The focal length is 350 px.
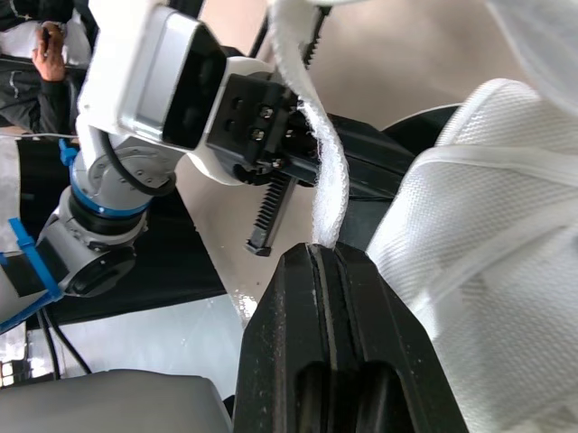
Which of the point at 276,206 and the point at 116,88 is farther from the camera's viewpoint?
the point at 276,206

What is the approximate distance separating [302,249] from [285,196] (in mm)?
101

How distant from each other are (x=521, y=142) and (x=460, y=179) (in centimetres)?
2.7

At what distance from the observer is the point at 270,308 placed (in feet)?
0.219

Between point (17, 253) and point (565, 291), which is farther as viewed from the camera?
point (17, 253)

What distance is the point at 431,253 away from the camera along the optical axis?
10.7 cm

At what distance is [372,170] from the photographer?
0.138 meters

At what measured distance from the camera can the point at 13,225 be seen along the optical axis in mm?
299

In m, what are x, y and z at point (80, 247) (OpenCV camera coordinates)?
(-0.168, 0.024, 0.282)

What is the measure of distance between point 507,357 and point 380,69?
0.142 meters

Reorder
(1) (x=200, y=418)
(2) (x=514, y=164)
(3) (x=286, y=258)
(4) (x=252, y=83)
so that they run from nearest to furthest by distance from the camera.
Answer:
(3) (x=286, y=258) < (2) (x=514, y=164) < (4) (x=252, y=83) < (1) (x=200, y=418)

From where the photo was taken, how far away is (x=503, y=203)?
0.339 feet

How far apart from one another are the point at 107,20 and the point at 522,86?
0.139 metres

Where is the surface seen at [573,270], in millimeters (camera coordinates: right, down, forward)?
(69, 13, 85)

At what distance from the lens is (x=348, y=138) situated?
142mm

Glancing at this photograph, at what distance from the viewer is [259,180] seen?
0.594ft

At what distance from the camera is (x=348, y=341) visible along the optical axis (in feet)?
0.196
